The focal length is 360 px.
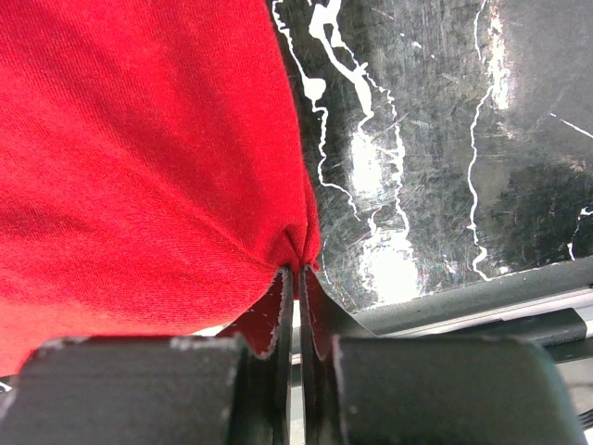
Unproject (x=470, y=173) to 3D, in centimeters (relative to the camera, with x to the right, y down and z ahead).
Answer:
(6.2, -1.9, 13.1)

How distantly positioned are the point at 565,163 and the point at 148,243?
0.15 metres

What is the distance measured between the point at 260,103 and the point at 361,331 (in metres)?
0.07

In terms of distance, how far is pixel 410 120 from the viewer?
12.0cm

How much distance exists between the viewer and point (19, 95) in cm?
10.0

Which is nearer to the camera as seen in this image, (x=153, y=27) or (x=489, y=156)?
(x=153, y=27)

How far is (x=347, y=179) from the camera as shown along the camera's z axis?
0.434 ft

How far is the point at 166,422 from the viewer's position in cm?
2.9

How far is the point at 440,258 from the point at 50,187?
5.78 inches

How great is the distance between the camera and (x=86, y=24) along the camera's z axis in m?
0.09

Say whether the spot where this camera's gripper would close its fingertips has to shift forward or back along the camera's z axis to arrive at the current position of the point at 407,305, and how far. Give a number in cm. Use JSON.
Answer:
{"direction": "forward", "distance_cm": 4.1}

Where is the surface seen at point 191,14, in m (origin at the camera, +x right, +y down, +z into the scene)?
(-0.029, -0.057, 0.096)

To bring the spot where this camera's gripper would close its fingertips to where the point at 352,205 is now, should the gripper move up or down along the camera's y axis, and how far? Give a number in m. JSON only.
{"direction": "up", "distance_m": 0.027}

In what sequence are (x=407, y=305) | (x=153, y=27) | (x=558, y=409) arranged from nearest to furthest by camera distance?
(x=558, y=409), (x=153, y=27), (x=407, y=305)

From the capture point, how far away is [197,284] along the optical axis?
0.461ft

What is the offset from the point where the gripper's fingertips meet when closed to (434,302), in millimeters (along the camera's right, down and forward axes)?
(72, 21, 40)

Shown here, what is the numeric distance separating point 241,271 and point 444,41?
103 mm

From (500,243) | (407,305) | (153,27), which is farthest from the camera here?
(407,305)

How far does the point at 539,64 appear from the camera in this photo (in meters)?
0.11

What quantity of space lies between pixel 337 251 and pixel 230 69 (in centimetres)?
8.1

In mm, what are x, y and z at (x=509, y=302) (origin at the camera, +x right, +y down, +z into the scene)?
(111, 41, 191)

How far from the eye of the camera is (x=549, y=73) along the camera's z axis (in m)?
0.11

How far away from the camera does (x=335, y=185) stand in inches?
5.26

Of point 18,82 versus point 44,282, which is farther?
point 44,282

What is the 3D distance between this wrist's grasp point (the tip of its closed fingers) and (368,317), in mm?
65

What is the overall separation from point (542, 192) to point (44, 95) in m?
0.17

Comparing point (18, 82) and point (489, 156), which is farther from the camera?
point (489, 156)
